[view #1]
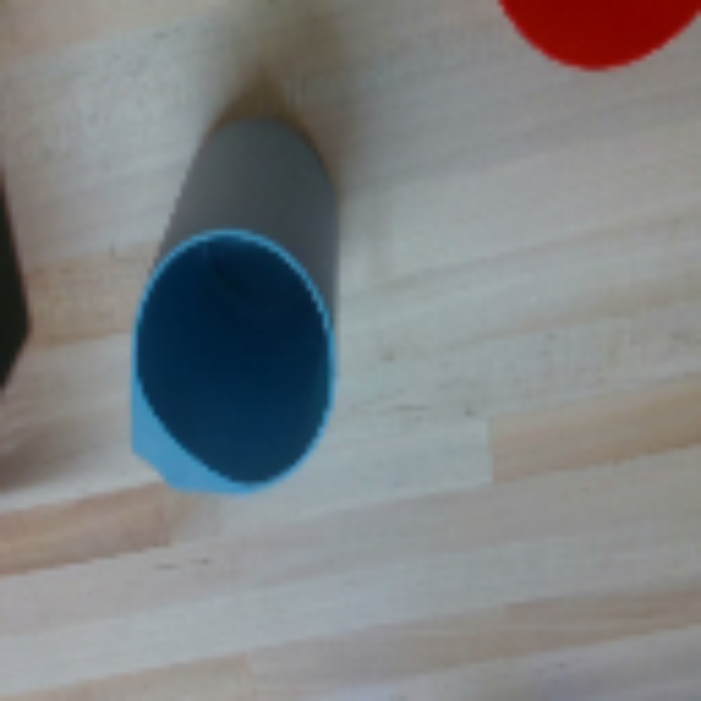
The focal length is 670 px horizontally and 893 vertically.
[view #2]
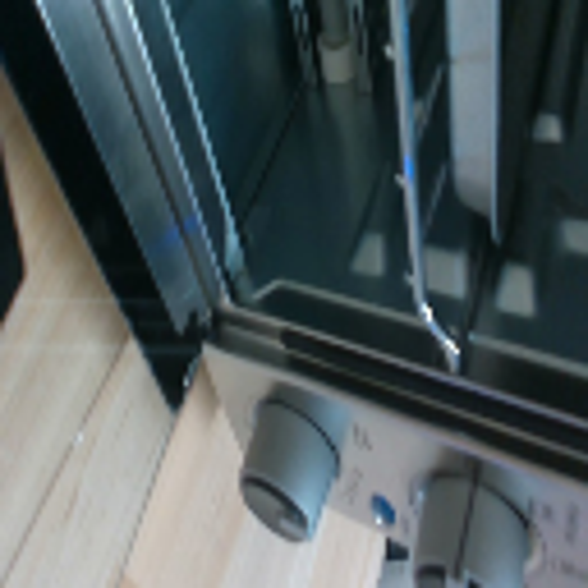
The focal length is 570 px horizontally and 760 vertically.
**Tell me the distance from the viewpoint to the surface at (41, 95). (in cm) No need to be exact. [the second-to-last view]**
Approximately 31cm.

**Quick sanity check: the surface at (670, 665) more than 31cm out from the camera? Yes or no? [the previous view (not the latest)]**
Yes.

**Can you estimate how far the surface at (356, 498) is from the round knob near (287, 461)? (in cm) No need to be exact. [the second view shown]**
Approximately 4cm.

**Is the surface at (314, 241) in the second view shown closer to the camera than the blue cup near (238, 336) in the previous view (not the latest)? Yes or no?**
Yes.

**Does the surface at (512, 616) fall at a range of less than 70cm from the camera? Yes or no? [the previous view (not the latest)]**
Yes.

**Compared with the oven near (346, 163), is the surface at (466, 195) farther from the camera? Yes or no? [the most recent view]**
No.

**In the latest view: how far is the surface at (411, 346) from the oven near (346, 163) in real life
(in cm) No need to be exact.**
Approximately 6cm.

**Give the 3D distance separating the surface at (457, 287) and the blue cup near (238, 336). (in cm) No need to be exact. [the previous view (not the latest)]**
Approximately 11cm.

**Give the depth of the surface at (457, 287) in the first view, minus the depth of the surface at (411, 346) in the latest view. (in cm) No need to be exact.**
18cm.

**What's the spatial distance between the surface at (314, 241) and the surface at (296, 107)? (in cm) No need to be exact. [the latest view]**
Approximately 6cm.

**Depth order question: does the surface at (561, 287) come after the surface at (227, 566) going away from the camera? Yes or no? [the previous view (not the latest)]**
No.

